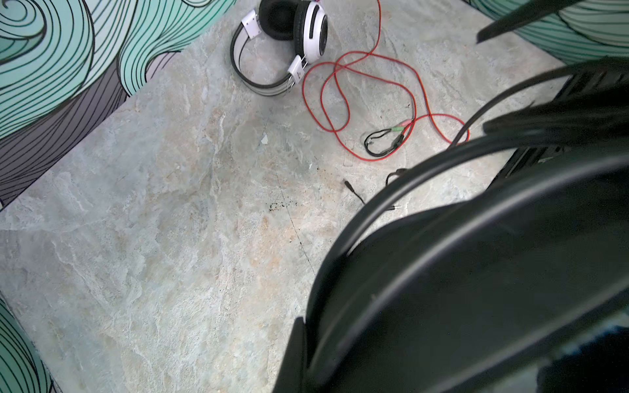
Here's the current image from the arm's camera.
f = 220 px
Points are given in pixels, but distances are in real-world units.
<question>Distance, pixel [293, 234] to pixel [497, 70]? Use a full sentence.</question>
<answer>A straight line from pixel [293, 234] to pixel [497, 70] would be 55.3 cm long.</answer>
<question>What depth would a depth sensor at the camera report for pixel [140, 32]? Use a full sentence.</question>
<answer>Measured from the camera, pixel [140, 32] is 47.2 cm away.</answer>
<question>which one is more distant pixel [293, 234] or pixel [471, 49]
Use a full sentence.</question>
<answer>Between pixel [293, 234] and pixel [471, 49], the one lying at greater depth is pixel [471, 49].</answer>
